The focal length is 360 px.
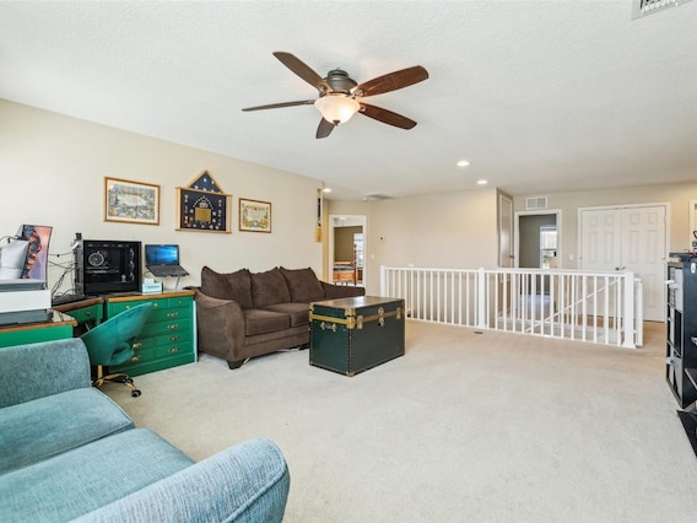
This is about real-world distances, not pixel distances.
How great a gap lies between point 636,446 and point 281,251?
4428 millimetres

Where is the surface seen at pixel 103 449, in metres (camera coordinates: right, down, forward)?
(-0.88, 0.67, 1.27)

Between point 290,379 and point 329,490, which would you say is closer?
point 329,490

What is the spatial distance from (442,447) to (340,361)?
4.75 ft

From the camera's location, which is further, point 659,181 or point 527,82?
point 659,181

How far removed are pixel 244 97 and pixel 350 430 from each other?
2.64 m

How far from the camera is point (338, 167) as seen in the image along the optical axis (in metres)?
5.19

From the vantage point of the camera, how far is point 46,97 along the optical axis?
2943mm

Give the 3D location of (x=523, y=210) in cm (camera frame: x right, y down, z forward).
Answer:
(370, -108, 760)

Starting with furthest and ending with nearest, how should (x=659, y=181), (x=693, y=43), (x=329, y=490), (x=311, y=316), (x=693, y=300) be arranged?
(x=659, y=181)
(x=311, y=316)
(x=693, y=300)
(x=693, y=43)
(x=329, y=490)

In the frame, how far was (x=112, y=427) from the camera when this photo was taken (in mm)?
1445

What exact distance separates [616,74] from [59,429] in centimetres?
376

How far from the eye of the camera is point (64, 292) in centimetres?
334

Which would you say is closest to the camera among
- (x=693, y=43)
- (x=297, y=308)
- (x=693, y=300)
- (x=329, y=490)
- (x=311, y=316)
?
(x=329, y=490)

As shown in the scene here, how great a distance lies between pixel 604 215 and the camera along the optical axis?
22.0 ft

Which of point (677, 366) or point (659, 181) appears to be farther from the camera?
point (659, 181)

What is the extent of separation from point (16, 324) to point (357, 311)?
8.01 feet

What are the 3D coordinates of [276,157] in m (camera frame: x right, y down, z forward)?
(-0.95, -1.36, 4.68)

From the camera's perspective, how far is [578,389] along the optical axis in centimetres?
299

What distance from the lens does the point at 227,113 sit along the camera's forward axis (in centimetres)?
324

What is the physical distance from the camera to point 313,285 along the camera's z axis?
17.0 feet

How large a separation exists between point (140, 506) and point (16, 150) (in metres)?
3.81

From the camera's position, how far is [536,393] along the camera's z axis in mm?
2905
